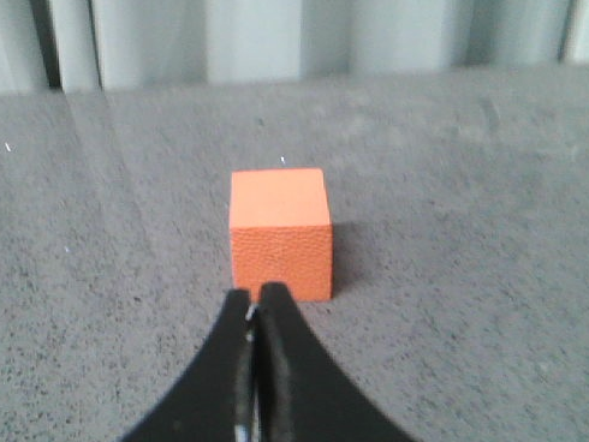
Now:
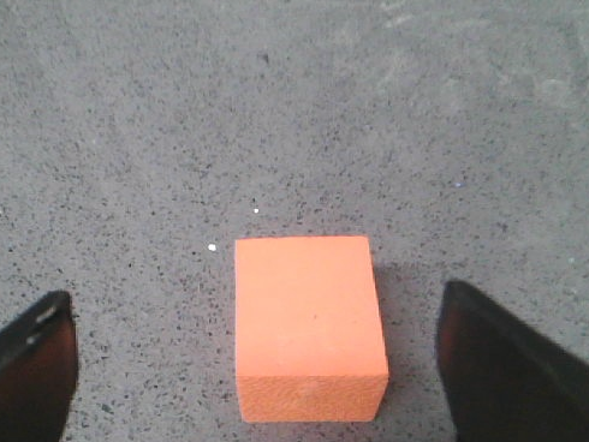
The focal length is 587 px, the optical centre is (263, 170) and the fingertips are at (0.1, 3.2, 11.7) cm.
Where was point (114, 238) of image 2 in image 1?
[145, 213]
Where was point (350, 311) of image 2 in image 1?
[305, 199]
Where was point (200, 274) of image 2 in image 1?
[207, 231]
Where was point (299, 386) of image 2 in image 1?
[273, 242]
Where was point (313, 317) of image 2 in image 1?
[281, 203]
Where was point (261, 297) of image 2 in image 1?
[246, 195]
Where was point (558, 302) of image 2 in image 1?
[470, 238]
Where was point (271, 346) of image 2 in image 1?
[252, 214]
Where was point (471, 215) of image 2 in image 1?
[408, 197]
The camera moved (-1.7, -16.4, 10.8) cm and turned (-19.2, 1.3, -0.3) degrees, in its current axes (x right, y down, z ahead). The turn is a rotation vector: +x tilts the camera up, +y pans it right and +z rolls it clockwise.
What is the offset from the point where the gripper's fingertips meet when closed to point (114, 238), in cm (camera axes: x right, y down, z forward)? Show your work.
Same point in image 1: (145, 213)
Lens distortion: small
Corrected for the turn = (145, 213) rotated by (19.2, -1.3, 0.3) degrees = (127, 12)
Disparity in y = 12 − 238 = -226 px
Pixels from centre = 12 − 170 = -158 px
Depth = (focal length × move down − pixels from centre × move ahead) ÷ disparity = (587 × (-16.4) − (-158) × 10.8) ÷ (-226) = (-9626.8 − (-1706.4)) ÷ (-226) = -7920.4 ÷ (-226) = 35.0 cm
Right of the camera = (x − centre x) × depth ÷ focal length = (114 − 263) × 35.0 ÷ 587 = -8.9 cm
Down from the camera = (y − centre y) × depth ÷ focal length = (238 − 170) × 35.0 ÷ 587 = 4.1 cm
Offset = (right, down, depth) − fingertips = (-8.9, 4.1, 35.0) − (0.1, 3.2, 11.7) = (-9.0, 0.9, 23.3) cm
Between the fingers? no
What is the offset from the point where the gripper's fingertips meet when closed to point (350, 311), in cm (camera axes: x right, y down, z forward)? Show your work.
Same point in image 1: (305, 199)
Lens distortion: small
Corrected for the turn = (305, 199) rotated by (19.2, -1.3, 0.3) degrees = (293, -2)
Disparity in y = -2 − 311 = -313 px
Pixels from centre = -2 − 170 = -172 px
Depth = (focal length × move down − pixels from centre × move ahead) ÷ disparity = (587 × (-16.4) − (-172) × 10.8) ÷ (-313) = (-9626.8 − (-1857.6)) ÷ (-313) = -7769.2 ÷ (-313) = 24.8 cm
Right of the camera = (x − centre x) × depth ÷ focal length = (350 − 263) × 24.8 ÷ 587 = 3.7 cm
Down from the camera = (y − centre y) × depth ÷ focal length = (311 − 170) × 24.8 ÷ 587 = 6.0 cm
Offset = (right, down, depth) − fingertips = (3.7, 6.0, 24.8) − (0.1, 3.2, 11.7) = (3.6, 2.8, 13.1) cm
Between the fingers? no
